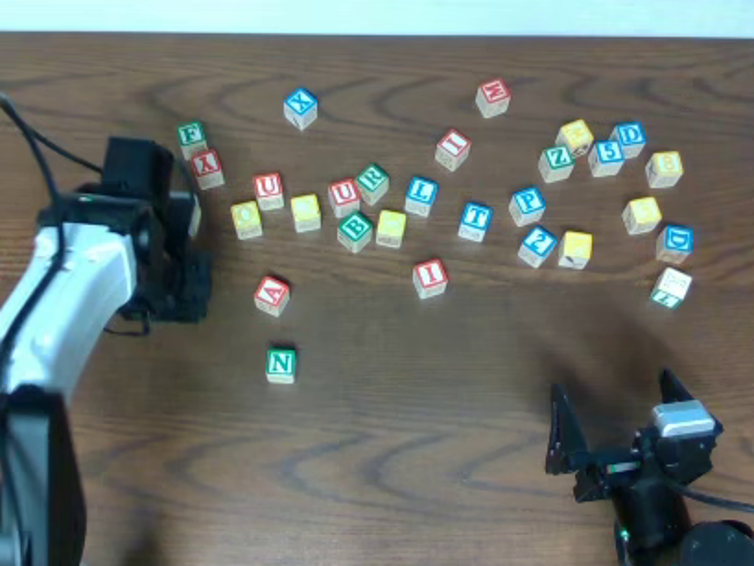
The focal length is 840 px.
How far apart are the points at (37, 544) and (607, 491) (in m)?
0.477
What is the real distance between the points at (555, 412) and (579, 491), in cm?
7.2
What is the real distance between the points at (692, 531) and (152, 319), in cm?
50.5
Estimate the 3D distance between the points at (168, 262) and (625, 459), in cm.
42.6
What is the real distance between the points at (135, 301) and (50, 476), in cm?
32.3
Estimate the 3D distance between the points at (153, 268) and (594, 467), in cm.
39.5
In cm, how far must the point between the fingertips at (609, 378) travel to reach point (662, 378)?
4.9
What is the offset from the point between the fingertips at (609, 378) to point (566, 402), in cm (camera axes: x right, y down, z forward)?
-4.6, 1.9, -2.9
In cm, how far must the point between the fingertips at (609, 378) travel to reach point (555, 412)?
5.9
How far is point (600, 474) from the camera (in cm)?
69.1
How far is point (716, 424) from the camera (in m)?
0.713
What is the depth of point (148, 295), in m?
0.746
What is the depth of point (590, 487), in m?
0.706
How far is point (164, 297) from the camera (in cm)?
77.0
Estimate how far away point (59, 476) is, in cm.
46.6
